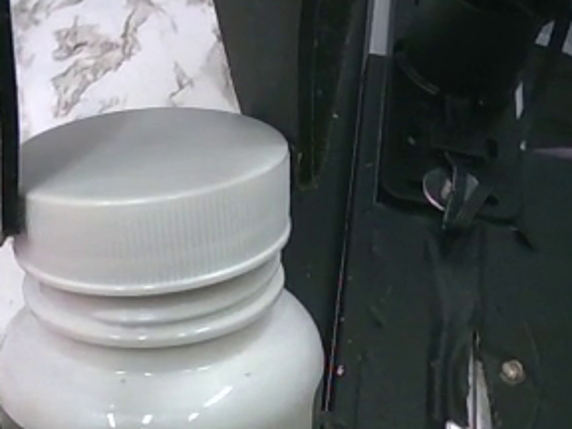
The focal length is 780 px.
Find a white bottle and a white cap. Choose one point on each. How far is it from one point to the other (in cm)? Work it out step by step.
White bottle: pixel (163, 358), depth ~ 10.1 cm
White cap: pixel (149, 199), depth ~ 9.1 cm
Difference in the image plane ~ 1.9 cm
Depth difference = 10.1 - 9.1 = 1.0 cm
Straight-line distance = sqrt(difference in the image plane**2 + depth difference**2) = sqrt(1.9**2 + 1.0**2) = 2.1 cm
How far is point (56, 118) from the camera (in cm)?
38.6
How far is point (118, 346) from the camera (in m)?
0.099
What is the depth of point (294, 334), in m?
0.112
